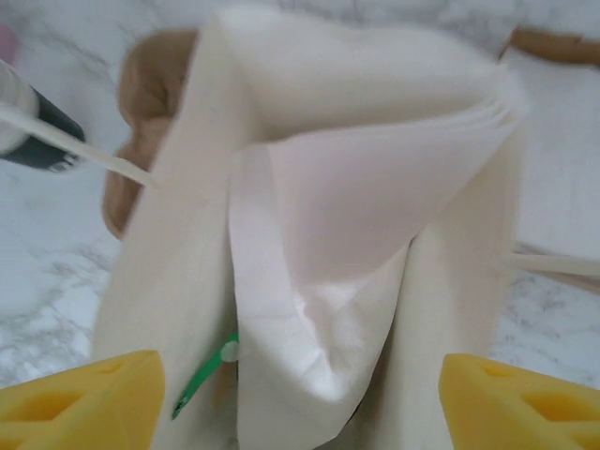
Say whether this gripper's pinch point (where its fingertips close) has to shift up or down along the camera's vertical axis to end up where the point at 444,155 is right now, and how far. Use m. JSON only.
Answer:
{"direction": "up", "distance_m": 0.062}

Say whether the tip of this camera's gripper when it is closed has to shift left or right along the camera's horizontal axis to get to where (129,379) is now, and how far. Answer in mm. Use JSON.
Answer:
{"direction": "left", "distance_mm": 37}

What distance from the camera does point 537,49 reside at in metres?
0.35

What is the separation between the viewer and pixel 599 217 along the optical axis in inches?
13.24

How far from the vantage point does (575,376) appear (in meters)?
0.34

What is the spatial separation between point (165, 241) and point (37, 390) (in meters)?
0.09

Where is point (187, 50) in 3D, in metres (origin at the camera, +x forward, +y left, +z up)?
(0.368, 0.112, 0.179)

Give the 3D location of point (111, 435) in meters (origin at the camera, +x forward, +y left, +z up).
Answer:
(0.071, 0.036, -0.040)

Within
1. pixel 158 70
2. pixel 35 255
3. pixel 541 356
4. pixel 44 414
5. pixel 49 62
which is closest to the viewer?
pixel 44 414

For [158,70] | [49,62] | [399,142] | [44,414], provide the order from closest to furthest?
[44,414] → [399,142] → [158,70] → [49,62]

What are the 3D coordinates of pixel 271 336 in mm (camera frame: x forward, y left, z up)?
(212, 16, -62)

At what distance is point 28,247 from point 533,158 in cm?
54.4

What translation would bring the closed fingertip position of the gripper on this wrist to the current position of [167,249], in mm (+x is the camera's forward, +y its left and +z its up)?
(64, 57, 27)

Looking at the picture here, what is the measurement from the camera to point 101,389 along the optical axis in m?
0.07

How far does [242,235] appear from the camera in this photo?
215 mm

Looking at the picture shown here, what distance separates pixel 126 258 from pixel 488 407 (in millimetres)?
118

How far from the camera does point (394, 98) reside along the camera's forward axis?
15.5 centimetres

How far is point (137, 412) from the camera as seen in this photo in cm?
8.1

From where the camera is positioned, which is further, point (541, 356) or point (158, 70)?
point (158, 70)

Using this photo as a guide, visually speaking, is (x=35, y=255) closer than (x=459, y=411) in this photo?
No

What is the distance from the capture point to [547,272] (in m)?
0.34

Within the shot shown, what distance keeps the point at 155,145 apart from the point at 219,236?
184mm

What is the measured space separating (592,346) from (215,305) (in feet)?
1.16

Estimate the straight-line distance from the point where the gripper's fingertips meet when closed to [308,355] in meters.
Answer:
0.11

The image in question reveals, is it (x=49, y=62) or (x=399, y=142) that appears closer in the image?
(x=399, y=142)

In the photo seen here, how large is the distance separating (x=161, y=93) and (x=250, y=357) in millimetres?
299

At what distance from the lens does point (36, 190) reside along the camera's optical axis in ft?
1.40
